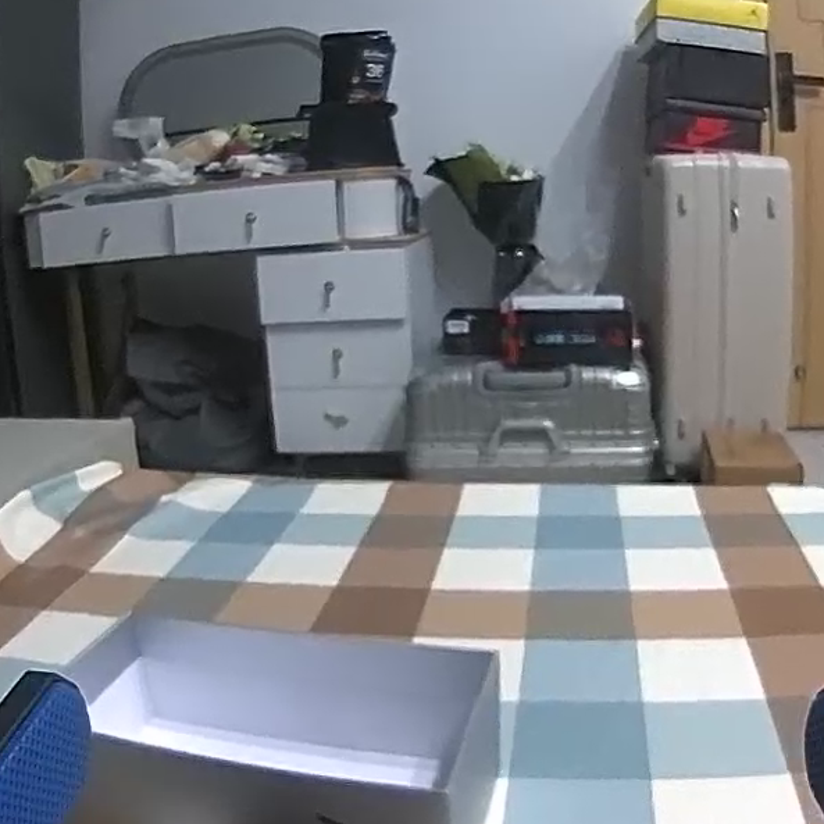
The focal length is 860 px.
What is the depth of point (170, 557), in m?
0.605
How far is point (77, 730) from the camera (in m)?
0.102
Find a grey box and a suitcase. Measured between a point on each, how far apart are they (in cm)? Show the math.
Grey box: at (218, 777), depth ~ 28.1 cm
Suitcase: at (481, 418), depth ~ 163.0 cm
Difference across the image ~ 20.3 cm
Depth difference = 163.0 - 28.1 = 134.9 cm
Distance = sqrt(difference across the image**2 + depth difference**2) = sqrt(20.3**2 + 134.9**2) = 136.4 cm
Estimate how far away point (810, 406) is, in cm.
226.2
